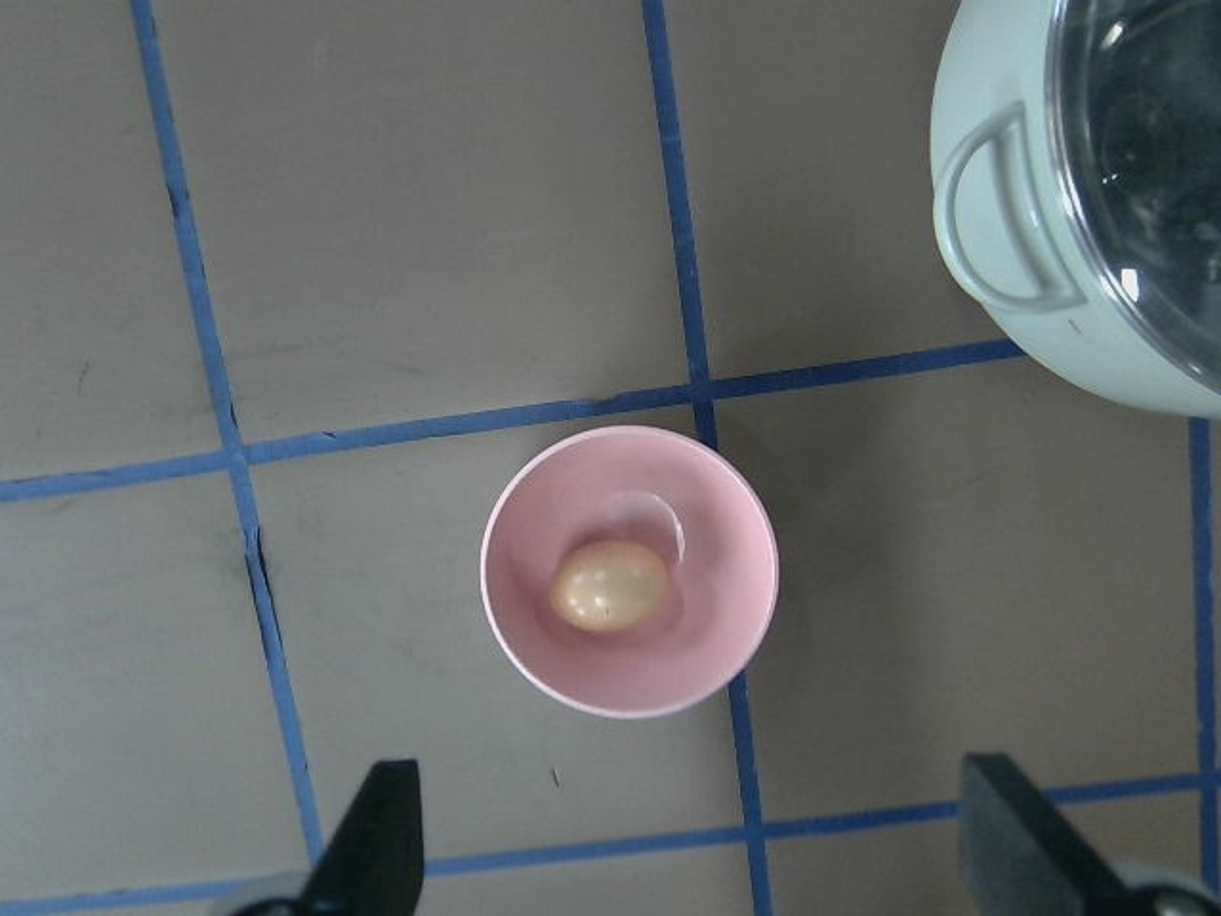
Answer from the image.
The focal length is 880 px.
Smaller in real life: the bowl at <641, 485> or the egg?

The egg.

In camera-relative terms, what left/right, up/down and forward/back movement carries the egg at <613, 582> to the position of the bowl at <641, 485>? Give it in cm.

1.4 cm to the right, 4.6 cm up, 1.9 cm forward.

